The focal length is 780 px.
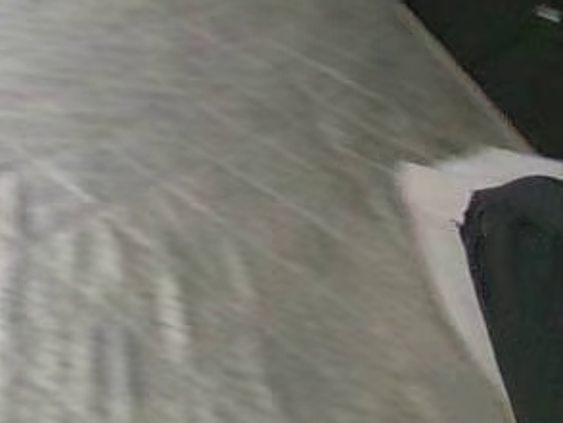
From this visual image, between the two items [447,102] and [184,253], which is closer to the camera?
[184,253]

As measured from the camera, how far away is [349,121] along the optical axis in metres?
1.054

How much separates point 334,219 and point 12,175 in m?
0.346

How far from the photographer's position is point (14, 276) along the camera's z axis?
62.7 cm

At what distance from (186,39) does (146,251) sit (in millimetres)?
483

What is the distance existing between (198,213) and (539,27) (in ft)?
2.110

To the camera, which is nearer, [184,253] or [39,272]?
[39,272]

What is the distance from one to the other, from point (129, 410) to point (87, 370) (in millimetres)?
46

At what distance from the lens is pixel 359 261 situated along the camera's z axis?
2.671 ft

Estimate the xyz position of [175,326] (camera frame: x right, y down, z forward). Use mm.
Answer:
(-89, 96, 648)

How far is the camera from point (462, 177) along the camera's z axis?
84.1 centimetres

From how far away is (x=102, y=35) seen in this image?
102.5 cm

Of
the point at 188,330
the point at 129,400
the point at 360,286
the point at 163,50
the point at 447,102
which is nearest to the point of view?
the point at 129,400

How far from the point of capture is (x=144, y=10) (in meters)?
1.132

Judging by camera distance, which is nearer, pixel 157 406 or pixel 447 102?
pixel 157 406

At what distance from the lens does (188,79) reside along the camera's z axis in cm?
100.4

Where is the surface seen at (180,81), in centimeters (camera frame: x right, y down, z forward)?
(-13.0, -16.9, 99.3)

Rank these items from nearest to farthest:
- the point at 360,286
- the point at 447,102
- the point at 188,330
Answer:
the point at 188,330 < the point at 360,286 < the point at 447,102

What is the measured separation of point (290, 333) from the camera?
0.690 m

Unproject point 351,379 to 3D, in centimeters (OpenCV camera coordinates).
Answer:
(5.6, 14.0, 67.3)

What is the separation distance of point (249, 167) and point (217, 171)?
44 mm

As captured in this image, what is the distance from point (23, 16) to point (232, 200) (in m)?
0.424

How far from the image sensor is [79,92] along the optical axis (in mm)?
885
